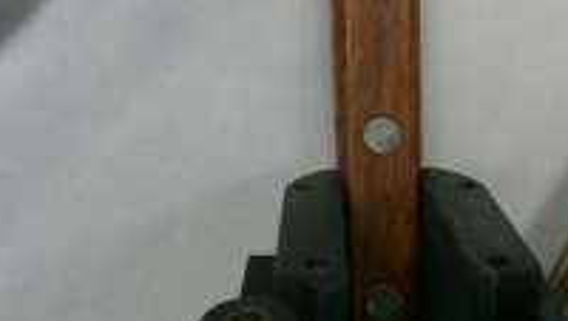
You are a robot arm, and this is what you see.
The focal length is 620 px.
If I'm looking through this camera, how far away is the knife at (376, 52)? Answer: 3.4 inches
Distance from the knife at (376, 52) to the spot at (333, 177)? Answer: 0.8 inches
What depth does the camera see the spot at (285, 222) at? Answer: 3.2 inches
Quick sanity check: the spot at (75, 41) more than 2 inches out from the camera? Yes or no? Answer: yes
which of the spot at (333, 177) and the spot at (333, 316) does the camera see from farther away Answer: the spot at (333, 177)
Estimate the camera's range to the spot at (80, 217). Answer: 4.4 inches
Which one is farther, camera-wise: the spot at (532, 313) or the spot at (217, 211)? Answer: the spot at (217, 211)
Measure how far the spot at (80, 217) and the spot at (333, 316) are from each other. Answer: 2.4 inches
